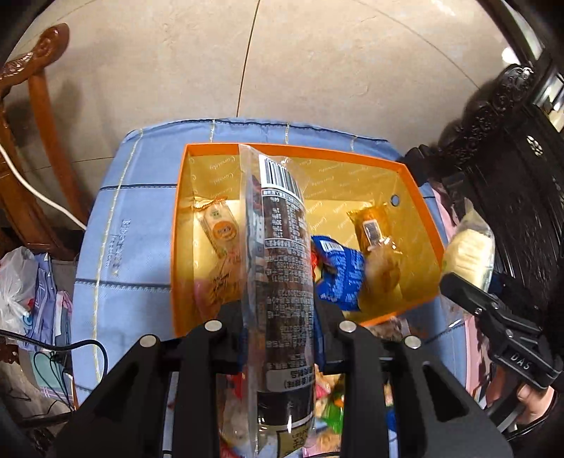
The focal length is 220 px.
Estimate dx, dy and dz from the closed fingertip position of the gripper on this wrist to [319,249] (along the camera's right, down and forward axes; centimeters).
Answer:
(5.3, -1.2, 15.1)

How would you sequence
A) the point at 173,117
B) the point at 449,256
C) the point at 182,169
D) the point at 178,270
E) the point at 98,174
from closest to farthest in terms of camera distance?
the point at 449,256 < the point at 178,270 < the point at 182,169 < the point at 173,117 < the point at 98,174

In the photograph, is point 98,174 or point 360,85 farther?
point 98,174

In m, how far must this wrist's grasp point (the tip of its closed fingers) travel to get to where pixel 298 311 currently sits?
0.048

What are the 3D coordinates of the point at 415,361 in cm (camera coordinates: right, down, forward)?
(4.6, 4.4, 5.3)

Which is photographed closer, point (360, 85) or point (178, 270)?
point (178, 270)

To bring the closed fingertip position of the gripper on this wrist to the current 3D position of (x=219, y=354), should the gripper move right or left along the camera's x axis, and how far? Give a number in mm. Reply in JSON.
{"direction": "left", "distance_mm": 21}

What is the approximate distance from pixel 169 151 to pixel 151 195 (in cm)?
9.9

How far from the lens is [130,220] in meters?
0.273

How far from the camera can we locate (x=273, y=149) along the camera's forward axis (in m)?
0.253

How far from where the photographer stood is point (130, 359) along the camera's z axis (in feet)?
0.168

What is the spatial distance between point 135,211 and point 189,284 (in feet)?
0.540

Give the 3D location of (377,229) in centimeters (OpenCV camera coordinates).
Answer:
(15.3, -0.4, 31.5)

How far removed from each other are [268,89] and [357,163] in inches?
8.28

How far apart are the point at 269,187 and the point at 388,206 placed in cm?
32.5

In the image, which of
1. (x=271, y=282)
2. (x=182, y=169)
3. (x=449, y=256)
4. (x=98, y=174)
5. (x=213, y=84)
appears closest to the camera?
(x=271, y=282)

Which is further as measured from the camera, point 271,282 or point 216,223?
point 216,223

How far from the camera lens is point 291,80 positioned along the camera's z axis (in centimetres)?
31.6

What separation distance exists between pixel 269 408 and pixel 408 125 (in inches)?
22.18

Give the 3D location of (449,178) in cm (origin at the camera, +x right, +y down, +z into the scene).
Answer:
(45.1, -14.1, 43.0)

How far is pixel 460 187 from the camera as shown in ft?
1.338

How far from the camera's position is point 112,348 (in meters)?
0.189

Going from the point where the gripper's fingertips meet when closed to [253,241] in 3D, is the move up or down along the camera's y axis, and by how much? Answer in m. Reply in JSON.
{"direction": "up", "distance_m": 0.031}

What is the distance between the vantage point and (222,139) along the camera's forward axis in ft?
1.260

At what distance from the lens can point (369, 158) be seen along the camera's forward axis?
11.42 inches

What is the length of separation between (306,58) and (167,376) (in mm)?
418

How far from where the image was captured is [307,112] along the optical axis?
15.12 inches
